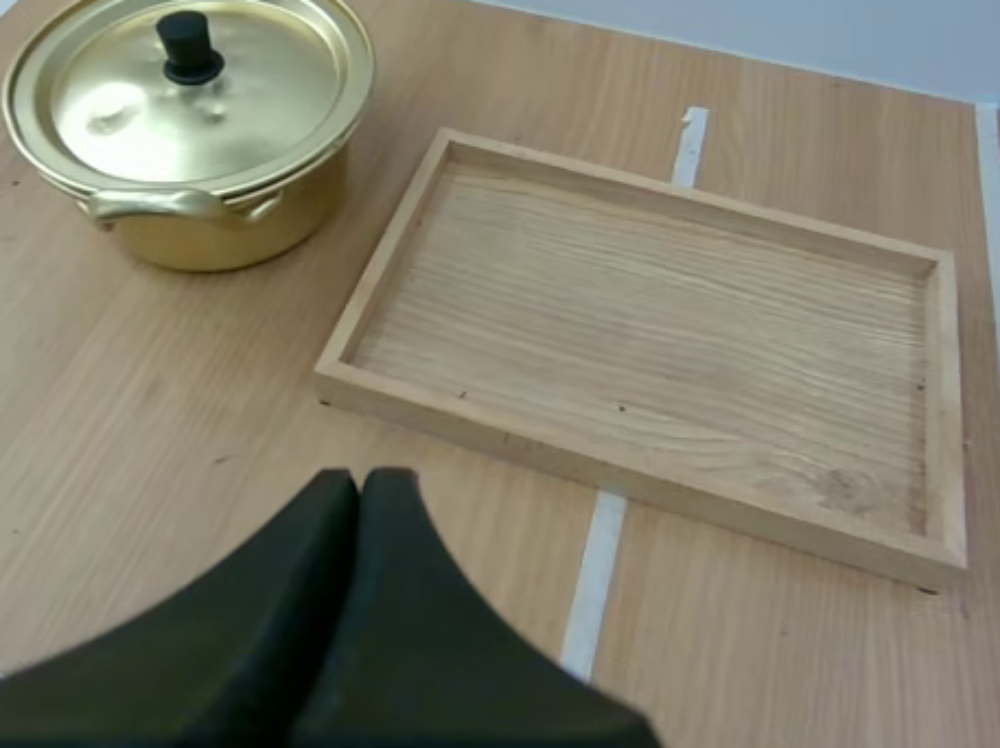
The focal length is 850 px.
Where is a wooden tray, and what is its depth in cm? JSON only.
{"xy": [734, 366], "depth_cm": 37.8}
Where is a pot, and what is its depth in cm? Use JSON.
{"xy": [189, 99], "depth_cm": 38.2}
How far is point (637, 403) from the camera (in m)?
0.367
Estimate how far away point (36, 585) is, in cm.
32.3
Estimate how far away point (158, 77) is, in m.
0.389
